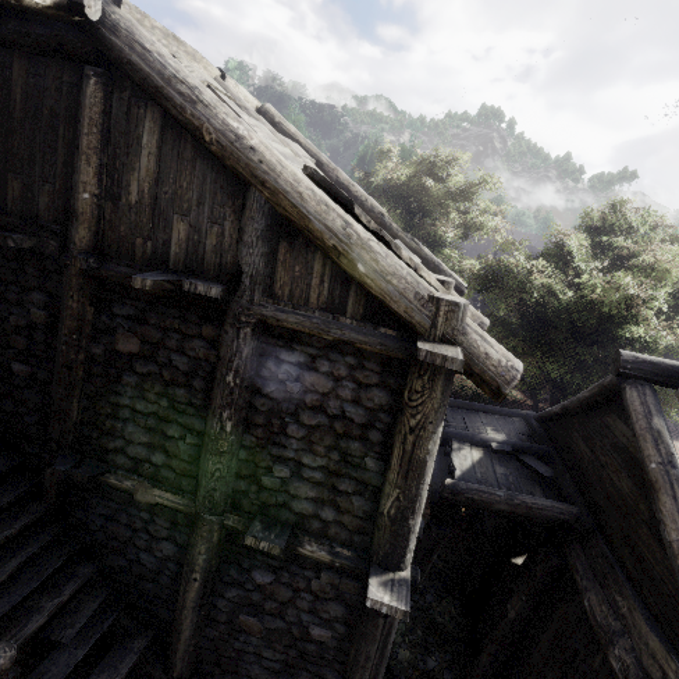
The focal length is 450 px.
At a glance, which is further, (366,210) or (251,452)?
(366,210)

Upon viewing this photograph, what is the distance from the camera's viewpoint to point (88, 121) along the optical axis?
5.30 metres

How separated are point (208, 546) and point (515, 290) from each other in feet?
36.3

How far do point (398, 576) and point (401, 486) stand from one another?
1129mm

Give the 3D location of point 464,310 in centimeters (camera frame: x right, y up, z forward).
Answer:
(141, 34, 507)

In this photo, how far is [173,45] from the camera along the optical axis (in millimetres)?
6133

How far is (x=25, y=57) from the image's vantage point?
5.36 m

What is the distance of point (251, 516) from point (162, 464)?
1426 millimetres

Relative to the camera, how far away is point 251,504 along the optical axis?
6.04 m

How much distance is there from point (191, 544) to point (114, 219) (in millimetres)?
4473

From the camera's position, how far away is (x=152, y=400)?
19.9 feet

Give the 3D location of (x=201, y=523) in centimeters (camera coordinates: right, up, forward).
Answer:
(-184, -243, 604)

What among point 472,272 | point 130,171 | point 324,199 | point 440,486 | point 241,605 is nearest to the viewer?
point 324,199

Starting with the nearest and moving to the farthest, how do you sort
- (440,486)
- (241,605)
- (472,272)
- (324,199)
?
(324,199)
(241,605)
(440,486)
(472,272)

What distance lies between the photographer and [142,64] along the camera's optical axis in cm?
497

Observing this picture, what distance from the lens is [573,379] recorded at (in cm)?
1374

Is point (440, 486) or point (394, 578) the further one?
point (440, 486)

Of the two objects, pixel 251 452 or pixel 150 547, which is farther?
pixel 150 547

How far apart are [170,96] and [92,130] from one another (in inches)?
45.6

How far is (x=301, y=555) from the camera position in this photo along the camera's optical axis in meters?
6.03

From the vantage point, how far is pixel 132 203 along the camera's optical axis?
5.57m

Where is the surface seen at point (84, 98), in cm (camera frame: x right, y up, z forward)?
(-316, 299, 526)

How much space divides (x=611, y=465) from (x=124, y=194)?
27.5ft
